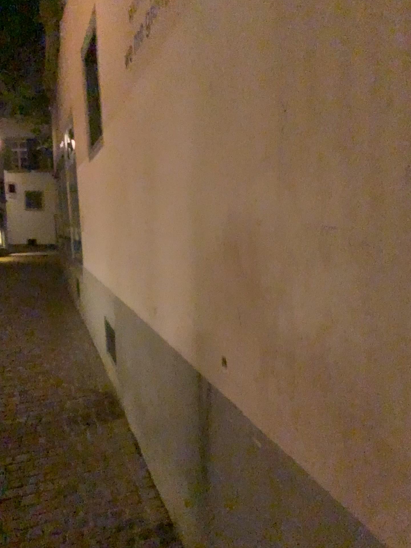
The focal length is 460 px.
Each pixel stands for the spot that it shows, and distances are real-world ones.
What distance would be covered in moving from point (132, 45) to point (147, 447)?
2.36 m

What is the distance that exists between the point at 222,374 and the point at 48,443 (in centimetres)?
213

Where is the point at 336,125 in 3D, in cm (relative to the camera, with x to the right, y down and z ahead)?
(24, -27, 84)

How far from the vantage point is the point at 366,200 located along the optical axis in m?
0.78

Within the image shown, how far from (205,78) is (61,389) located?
3337 mm

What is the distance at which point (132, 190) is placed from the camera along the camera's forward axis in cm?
277

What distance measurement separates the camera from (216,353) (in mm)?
1566

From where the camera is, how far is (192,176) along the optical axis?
1669 millimetres

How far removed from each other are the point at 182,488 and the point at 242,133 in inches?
64.2

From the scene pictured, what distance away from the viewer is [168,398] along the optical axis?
2.24m

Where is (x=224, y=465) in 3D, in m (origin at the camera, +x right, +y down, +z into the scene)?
(0.06, 0.63, 1.54)

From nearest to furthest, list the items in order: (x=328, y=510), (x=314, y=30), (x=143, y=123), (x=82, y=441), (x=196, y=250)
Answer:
(x=314, y=30) → (x=328, y=510) → (x=196, y=250) → (x=143, y=123) → (x=82, y=441)

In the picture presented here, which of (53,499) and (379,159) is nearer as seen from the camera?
(379,159)

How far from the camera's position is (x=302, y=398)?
1027 millimetres

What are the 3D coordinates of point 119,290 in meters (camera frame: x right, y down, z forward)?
(-0.66, 0.13, 3.55)

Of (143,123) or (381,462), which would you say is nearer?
(381,462)

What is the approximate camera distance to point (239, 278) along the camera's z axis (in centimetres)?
132

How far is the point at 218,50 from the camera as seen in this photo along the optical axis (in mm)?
1369

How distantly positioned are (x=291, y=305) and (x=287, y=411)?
0.26m

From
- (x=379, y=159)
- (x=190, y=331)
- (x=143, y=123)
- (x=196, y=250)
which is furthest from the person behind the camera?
(x=143, y=123)

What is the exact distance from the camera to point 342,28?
806 millimetres

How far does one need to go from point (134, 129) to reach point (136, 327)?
1.17 m

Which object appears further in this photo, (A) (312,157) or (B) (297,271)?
(B) (297,271)
